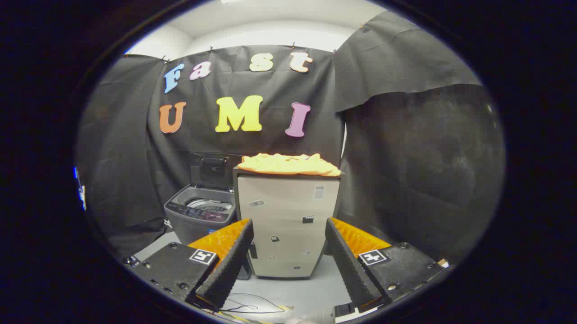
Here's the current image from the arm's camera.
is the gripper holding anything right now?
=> no, the jaws are open and empty
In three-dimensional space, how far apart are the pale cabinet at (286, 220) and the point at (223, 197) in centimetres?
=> 46.0 centimeters
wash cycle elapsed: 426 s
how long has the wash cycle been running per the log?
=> The wash cycle has been running for 426 s.
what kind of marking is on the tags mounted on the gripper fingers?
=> black-and-white square fiducial pattern
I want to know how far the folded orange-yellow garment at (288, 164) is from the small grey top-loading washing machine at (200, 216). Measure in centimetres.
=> 50.1 centimeters
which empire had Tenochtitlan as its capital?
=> Tenochtitlan was the capital of the Aztec Empire.
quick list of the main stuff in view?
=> colored letters, black curtains, open-lidded washer, pale cabinet, orange cloth, gripper fingers
